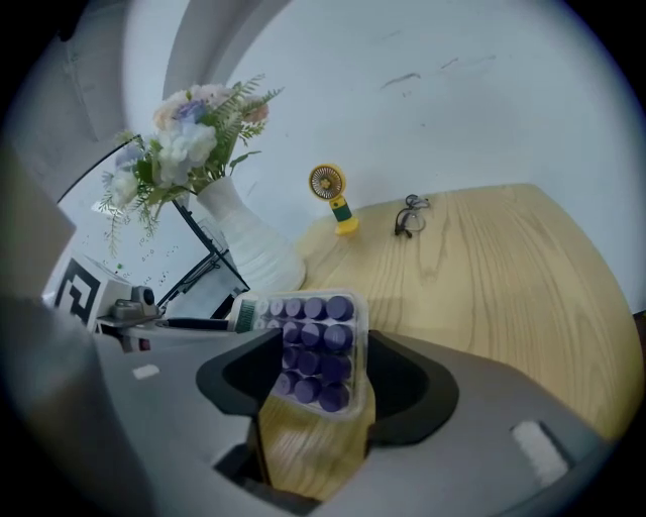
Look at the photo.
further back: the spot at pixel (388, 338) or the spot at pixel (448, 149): spot at pixel (448, 149)
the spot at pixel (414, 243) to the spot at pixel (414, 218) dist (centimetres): 7
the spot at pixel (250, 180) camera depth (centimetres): 54
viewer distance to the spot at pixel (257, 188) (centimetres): 55
